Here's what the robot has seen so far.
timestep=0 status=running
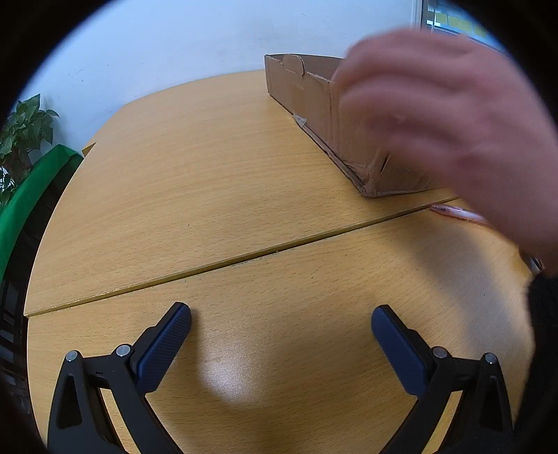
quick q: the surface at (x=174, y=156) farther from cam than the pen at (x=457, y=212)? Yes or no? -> Yes
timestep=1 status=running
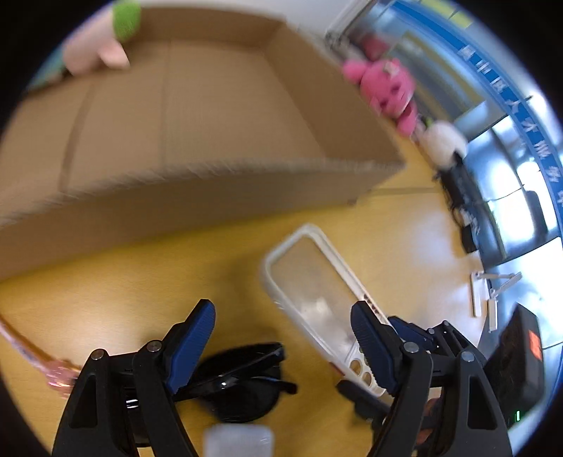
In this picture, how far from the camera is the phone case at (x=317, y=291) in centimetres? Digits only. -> 17.1
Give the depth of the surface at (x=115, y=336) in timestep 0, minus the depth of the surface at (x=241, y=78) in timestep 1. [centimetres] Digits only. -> -13.0
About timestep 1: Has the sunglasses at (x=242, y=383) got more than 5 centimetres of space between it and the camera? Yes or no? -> Yes
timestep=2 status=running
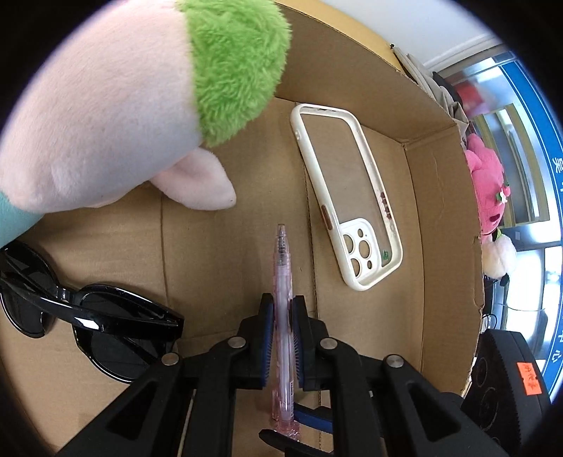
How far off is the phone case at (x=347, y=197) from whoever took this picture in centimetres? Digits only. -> 16.2
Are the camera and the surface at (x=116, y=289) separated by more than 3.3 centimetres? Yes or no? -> Yes
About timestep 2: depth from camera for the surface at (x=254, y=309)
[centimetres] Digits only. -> 12.4
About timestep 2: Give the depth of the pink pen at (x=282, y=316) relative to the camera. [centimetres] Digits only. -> 10.9
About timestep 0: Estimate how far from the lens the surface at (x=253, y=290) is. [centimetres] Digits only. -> 11.9
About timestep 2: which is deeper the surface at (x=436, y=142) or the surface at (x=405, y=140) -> surface at (x=405, y=140)
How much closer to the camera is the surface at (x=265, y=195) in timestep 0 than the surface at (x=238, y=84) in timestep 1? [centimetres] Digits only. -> 5.2
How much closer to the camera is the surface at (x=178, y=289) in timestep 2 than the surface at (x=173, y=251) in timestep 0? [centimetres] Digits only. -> 2.7
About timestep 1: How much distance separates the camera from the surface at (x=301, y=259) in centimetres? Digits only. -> 17.4
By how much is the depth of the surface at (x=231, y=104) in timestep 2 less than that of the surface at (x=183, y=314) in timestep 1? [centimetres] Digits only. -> 6.7
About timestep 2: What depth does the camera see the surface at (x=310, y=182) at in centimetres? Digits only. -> 15.2
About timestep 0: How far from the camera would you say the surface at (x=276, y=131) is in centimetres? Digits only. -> 23.5
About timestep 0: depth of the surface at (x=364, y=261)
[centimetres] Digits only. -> 13.0
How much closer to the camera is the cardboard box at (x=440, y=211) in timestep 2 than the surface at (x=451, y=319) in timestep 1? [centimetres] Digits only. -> 7.1
